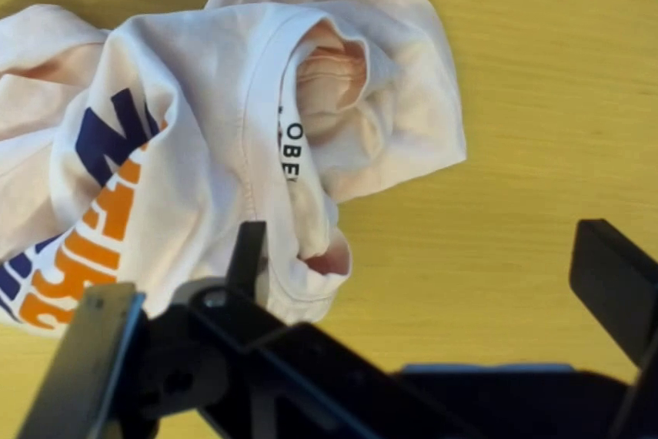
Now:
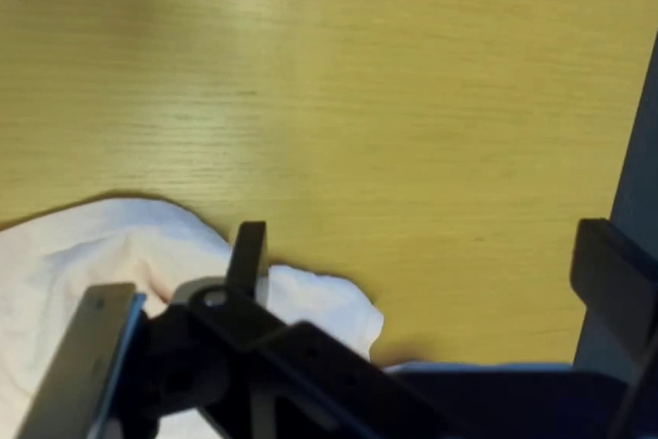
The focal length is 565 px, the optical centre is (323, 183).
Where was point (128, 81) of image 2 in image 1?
hidden
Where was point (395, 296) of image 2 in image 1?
hidden
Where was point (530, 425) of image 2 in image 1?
on the gripper
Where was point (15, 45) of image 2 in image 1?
hidden
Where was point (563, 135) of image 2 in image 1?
hidden
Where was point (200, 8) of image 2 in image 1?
hidden
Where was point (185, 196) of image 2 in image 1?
hidden
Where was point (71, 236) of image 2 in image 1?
hidden
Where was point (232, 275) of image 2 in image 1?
on the gripper
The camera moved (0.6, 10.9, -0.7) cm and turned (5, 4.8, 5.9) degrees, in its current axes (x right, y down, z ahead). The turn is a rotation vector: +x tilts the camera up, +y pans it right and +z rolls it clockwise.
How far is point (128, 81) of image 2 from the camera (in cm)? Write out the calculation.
Match in image 1: hidden, so can't triangulate
Depth ≈ 30.7 cm
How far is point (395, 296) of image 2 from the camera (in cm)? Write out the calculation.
Match in image 1: hidden, so can't triangulate
Depth ≈ 40.7 cm
